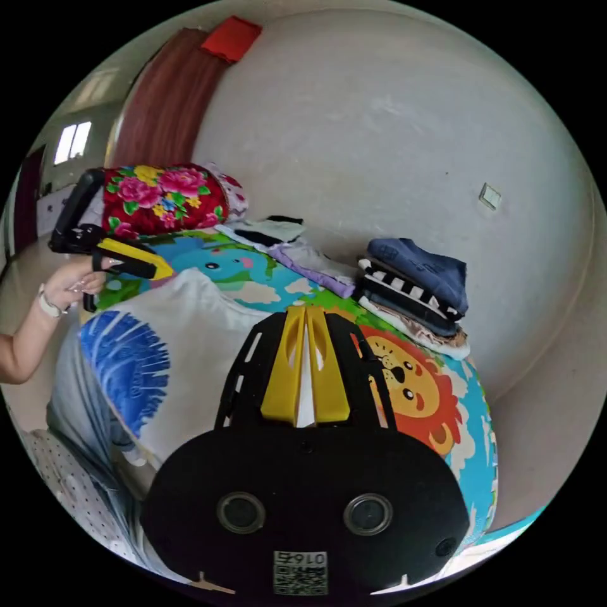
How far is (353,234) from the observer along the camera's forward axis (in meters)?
1.042

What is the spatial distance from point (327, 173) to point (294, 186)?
0.251 m

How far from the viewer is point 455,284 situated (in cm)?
58.6

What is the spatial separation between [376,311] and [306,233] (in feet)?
2.492

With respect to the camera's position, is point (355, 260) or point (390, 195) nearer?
point (390, 195)

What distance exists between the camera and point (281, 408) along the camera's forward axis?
60 millimetres

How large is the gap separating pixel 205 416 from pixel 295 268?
2.324 feet

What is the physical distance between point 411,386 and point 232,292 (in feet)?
2.062

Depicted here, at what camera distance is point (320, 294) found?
0.724 m

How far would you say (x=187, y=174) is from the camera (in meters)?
0.830

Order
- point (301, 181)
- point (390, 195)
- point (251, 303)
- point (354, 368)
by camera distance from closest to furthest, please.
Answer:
point (354, 368)
point (251, 303)
point (390, 195)
point (301, 181)

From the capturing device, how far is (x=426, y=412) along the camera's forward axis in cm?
36.6

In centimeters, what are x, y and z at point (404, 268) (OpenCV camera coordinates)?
(38.9, -16.3, 62.4)

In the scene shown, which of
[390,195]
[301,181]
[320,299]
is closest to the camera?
[320,299]

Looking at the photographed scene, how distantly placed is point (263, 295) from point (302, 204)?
840 millimetres

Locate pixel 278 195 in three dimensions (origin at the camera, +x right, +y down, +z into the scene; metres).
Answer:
(-0.197, -0.829, 1.126)

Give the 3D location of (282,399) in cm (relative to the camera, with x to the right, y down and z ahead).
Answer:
(-0.9, 3.5, 6.4)

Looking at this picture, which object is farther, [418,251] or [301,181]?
[301,181]

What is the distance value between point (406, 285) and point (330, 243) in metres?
0.655

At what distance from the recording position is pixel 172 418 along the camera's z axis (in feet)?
0.649

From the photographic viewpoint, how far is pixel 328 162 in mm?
892

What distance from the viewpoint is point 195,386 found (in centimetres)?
24.9

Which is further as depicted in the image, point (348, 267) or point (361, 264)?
point (348, 267)
